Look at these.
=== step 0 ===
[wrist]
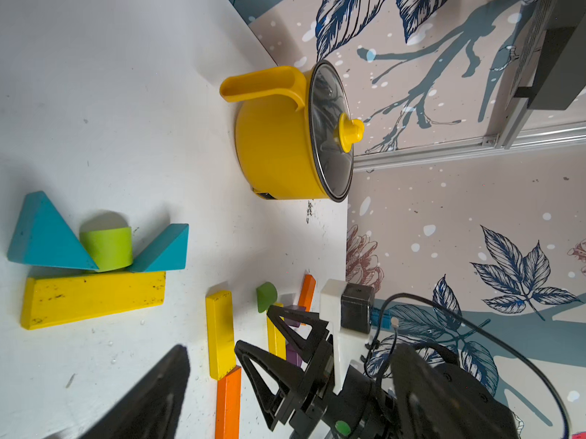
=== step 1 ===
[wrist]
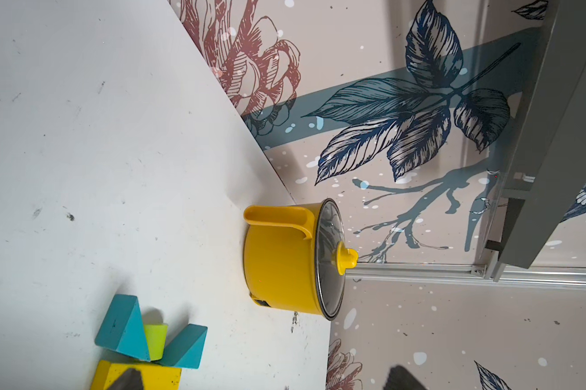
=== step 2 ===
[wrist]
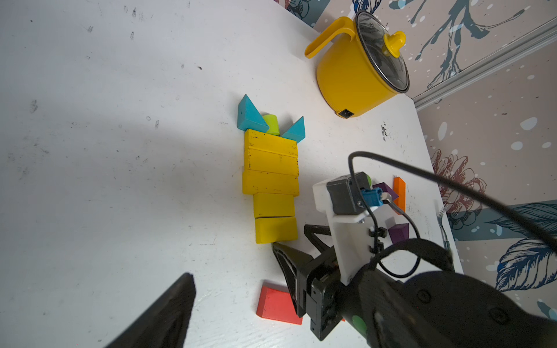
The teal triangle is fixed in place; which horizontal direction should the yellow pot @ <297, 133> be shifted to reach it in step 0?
left
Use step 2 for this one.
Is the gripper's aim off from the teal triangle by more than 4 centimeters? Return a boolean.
false
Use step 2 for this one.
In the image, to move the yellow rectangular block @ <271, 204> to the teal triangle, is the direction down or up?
up
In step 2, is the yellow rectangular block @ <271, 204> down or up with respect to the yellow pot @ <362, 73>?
down
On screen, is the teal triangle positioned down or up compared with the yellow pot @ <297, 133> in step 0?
down
